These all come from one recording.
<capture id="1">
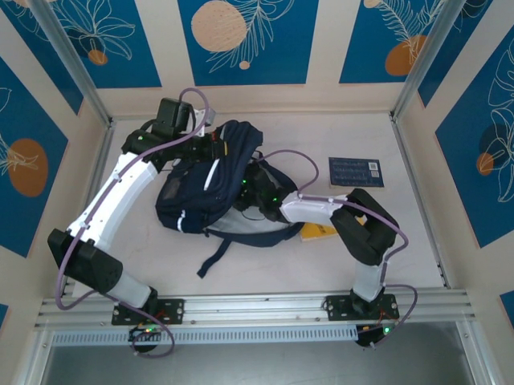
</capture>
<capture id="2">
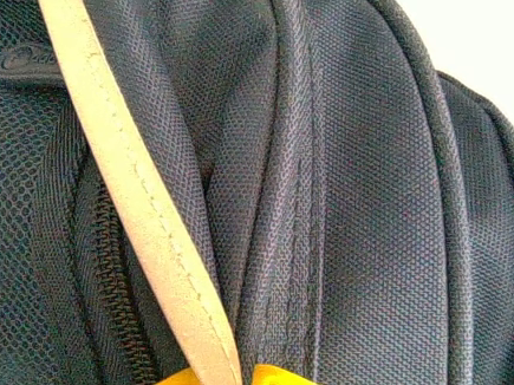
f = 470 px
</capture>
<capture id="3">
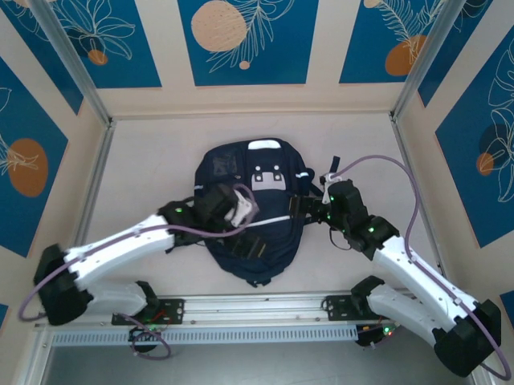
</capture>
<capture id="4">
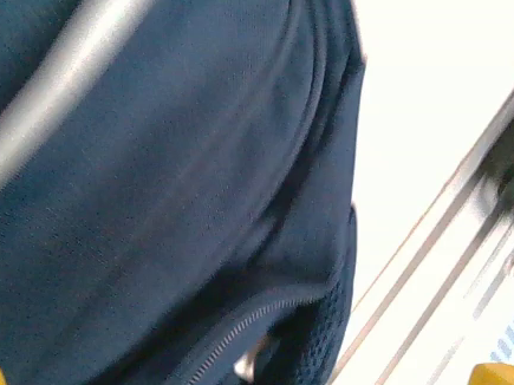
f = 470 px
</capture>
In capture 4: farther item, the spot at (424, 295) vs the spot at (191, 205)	The spot at (424, 295).
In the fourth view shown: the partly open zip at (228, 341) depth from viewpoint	17 centimeters.
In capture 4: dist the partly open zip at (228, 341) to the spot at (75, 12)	12 centimeters.
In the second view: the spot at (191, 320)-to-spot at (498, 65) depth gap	61 centimeters.
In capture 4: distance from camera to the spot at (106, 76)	14 centimeters.
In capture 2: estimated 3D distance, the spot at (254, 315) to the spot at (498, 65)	72 centimeters.
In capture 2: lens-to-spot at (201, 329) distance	7 centimeters.
